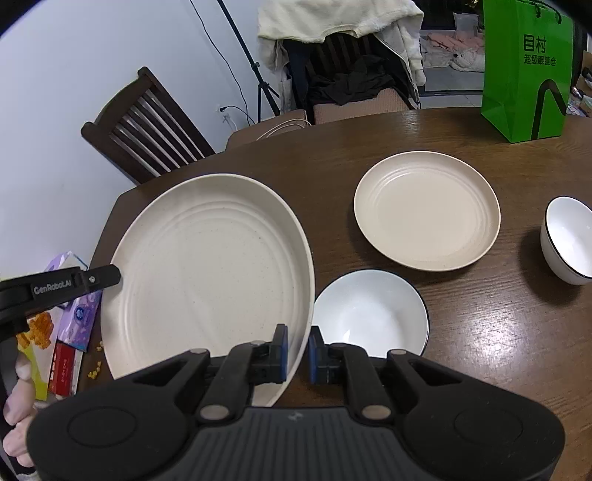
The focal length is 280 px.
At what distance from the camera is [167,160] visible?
0.844 metres

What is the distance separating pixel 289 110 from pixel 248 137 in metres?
0.244

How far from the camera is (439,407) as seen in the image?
0.176 ft

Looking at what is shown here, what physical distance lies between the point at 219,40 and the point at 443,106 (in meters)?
1.485

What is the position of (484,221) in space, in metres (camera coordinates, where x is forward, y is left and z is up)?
(0.293, -0.240, 0.059)

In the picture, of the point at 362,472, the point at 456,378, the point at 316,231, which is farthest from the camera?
the point at 316,231

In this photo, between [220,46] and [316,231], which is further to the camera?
[220,46]

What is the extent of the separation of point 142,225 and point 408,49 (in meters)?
1.188

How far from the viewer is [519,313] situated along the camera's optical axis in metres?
0.238

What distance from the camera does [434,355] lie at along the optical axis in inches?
10.08

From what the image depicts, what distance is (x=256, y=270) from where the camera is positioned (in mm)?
177

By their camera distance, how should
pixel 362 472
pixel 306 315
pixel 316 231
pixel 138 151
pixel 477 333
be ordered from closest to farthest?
1. pixel 362 472
2. pixel 306 315
3. pixel 477 333
4. pixel 316 231
5. pixel 138 151

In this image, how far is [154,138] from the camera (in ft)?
2.568

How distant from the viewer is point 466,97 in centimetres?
146.0

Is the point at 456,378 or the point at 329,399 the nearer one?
the point at 456,378

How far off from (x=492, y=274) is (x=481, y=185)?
0.124 meters

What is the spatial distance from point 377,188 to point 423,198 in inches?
2.56

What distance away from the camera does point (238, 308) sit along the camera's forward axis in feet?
0.575

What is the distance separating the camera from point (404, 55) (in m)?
0.806

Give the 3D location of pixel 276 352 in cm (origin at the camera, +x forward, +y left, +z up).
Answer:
(10.1, 0.8, -3.2)

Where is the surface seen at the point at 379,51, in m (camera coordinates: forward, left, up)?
(0.835, -0.336, 0.888)

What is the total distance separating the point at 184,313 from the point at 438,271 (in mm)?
249

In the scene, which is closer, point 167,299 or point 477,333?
point 167,299
